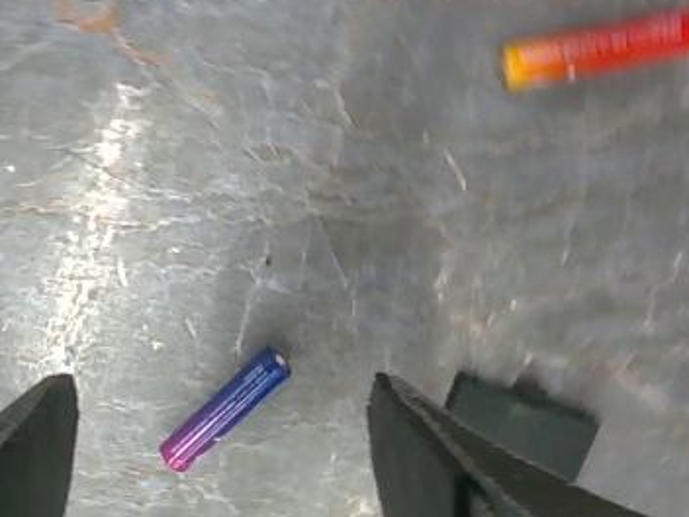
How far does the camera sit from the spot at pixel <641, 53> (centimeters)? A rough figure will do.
~19 centimeters.

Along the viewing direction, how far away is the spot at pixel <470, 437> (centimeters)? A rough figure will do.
~11 centimeters.

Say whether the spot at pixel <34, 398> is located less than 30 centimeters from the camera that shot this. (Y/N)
Y.

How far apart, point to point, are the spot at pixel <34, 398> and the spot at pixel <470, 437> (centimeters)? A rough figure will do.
~7 centimeters.

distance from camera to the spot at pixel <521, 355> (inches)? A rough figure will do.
~8 inches.

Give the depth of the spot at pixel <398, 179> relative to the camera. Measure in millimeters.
~203 millimeters.

